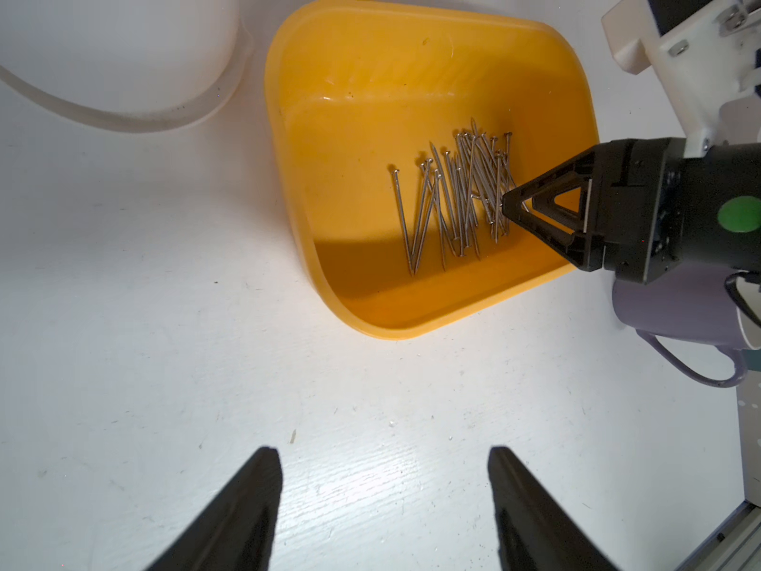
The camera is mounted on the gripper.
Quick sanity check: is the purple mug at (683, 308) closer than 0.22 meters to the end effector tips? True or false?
False.
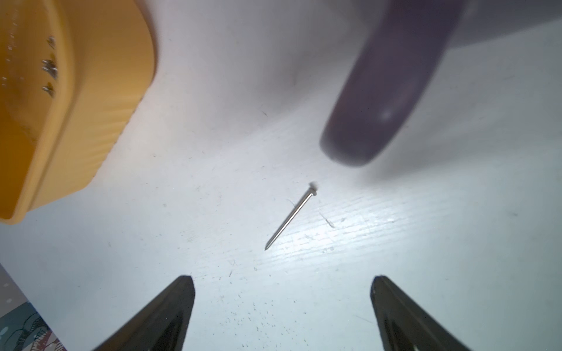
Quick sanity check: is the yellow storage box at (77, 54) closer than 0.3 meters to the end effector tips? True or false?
True.
